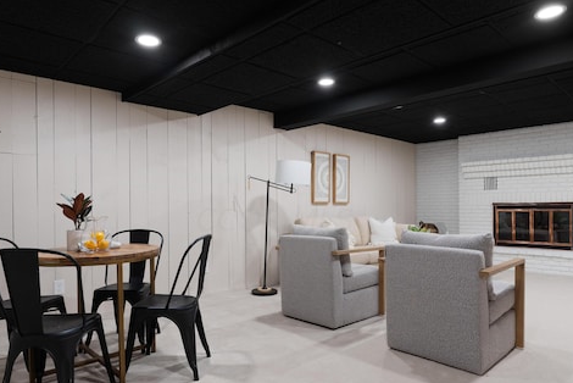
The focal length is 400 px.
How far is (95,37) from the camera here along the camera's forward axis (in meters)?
2.95

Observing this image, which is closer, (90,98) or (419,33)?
(419,33)

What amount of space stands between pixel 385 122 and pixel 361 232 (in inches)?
67.0

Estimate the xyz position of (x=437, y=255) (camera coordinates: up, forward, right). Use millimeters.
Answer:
(-429, 2686, 1000)

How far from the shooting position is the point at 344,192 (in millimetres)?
6550

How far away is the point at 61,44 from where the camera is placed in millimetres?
3047

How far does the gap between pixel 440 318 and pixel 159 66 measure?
3032mm

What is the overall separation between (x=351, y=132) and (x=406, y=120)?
38.8 inches

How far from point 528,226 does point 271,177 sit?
4.37 meters

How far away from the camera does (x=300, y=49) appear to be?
3.22 metres

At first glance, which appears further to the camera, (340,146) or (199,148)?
(340,146)

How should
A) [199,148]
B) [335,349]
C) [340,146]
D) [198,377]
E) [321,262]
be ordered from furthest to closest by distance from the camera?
[340,146] → [199,148] → [321,262] → [335,349] → [198,377]

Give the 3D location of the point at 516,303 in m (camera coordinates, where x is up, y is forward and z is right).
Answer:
(-0.84, 3.02, 1.72)

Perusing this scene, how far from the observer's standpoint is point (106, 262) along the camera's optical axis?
7.59 ft

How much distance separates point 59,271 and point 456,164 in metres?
6.76

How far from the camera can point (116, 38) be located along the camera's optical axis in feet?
9.79

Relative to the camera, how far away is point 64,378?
1.91 m

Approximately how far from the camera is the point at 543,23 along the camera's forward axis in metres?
2.94

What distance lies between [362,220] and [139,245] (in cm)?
403

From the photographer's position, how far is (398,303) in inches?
115

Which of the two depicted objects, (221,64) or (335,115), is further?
(335,115)

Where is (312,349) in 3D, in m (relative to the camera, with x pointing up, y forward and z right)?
(-1.19, 2.97, 0.20)

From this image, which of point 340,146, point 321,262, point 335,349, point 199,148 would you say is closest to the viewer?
point 335,349
